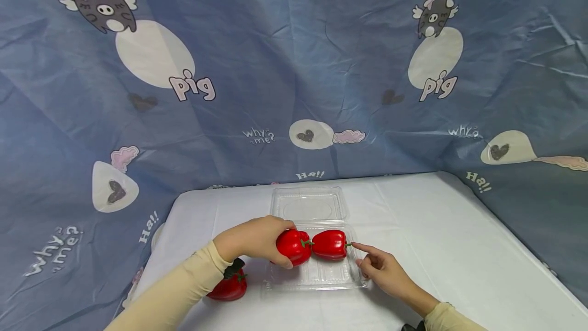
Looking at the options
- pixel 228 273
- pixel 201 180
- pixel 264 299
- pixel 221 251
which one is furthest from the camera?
pixel 201 180

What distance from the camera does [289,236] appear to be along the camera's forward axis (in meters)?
0.45

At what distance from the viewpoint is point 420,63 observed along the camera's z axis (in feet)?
1.63

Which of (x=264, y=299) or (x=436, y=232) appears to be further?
(x=436, y=232)

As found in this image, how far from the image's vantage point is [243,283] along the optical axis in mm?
502

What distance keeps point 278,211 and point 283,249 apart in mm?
249

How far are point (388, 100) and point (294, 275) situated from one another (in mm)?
540

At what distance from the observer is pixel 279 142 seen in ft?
2.06

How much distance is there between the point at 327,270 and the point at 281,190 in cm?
30.4

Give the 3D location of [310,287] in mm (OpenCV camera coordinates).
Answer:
(26, 319, 517)

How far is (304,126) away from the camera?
578mm

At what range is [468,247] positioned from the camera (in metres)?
0.57

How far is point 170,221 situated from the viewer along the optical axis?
666 millimetres

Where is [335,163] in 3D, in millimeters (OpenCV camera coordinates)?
(117, -5, 717)

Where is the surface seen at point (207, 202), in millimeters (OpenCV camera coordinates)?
(-302, 134, 719)

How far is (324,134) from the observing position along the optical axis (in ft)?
1.93

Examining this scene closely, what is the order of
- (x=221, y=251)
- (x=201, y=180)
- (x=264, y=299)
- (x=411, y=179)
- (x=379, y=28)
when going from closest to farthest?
(x=221, y=251) < (x=379, y=28) < (x=264, y=299) < (x=201, y=180) < (x=411, y=179)

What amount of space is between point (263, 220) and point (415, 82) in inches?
19.51

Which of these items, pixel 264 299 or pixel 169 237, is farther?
pixel 169 237

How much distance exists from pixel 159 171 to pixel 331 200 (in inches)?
20.26

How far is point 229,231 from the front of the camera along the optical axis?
375 millimetres

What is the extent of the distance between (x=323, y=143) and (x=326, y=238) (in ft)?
0.92

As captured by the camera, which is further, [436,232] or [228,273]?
[436,232]
